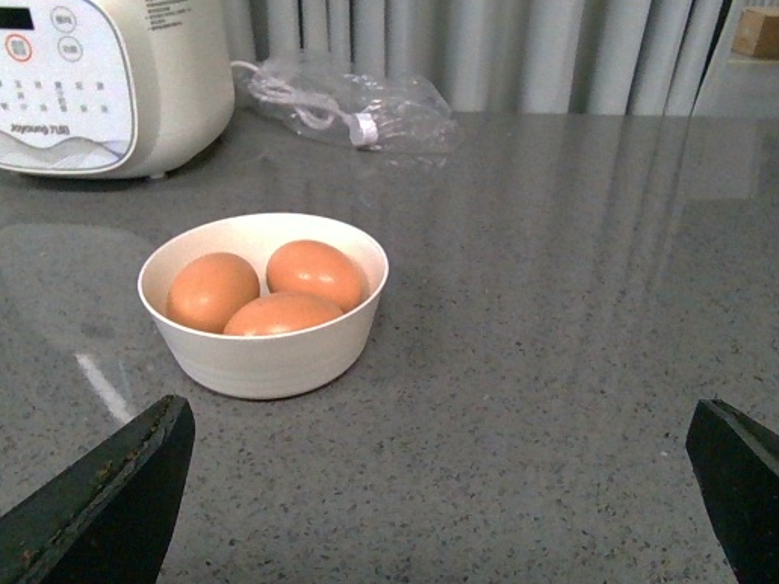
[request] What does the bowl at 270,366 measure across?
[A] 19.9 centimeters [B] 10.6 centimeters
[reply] [B]
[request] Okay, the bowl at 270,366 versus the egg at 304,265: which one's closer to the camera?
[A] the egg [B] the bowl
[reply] [B]
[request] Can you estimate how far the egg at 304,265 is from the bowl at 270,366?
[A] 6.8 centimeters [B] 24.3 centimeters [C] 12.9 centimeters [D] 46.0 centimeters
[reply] [A]
